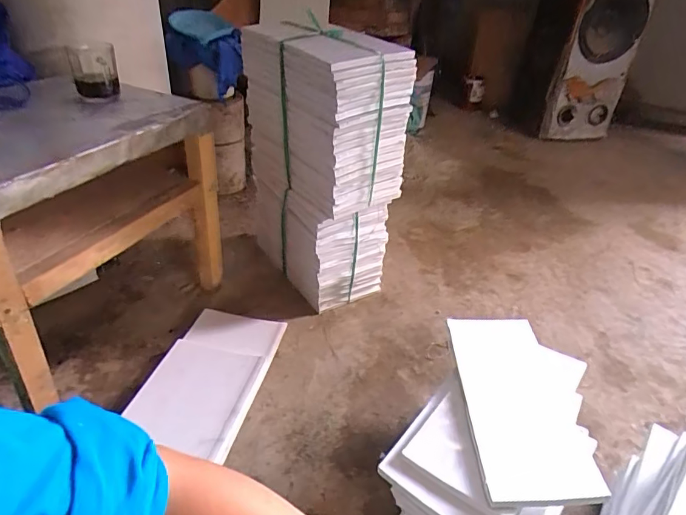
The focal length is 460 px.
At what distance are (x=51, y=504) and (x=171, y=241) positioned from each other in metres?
0.986

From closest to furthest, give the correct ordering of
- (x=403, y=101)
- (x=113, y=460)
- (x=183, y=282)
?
(x=113, y=460)
(x=403, y=101)
(x=183, y=282)

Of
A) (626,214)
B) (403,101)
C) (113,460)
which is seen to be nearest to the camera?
(113,460)

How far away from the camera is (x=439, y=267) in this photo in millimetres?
1085

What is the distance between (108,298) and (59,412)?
0.798m

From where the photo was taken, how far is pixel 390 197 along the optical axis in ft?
2.765

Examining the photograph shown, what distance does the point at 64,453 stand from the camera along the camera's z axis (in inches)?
8.61

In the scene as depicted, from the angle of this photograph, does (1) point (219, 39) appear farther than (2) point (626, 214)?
No

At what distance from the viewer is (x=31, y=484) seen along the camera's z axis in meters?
0.202

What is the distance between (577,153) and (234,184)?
4.379 ft

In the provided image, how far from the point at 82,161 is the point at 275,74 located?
373mm

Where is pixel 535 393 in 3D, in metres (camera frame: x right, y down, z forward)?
(0.272, 0.192, 0.644)

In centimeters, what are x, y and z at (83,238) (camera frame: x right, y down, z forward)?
(-37.5, -2.7, 65.9)

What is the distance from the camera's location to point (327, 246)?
82.9 centimetres

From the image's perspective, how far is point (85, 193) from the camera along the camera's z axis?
77.3 cm

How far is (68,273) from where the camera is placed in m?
0.610

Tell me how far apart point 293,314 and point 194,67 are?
681 millimetres

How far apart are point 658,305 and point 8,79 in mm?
1368

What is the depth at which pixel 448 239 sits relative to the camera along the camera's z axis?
1180mm

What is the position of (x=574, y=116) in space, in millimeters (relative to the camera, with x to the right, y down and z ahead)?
(947, -577, 1866)

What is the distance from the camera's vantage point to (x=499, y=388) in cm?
65.4

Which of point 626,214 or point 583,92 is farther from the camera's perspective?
point 583,92
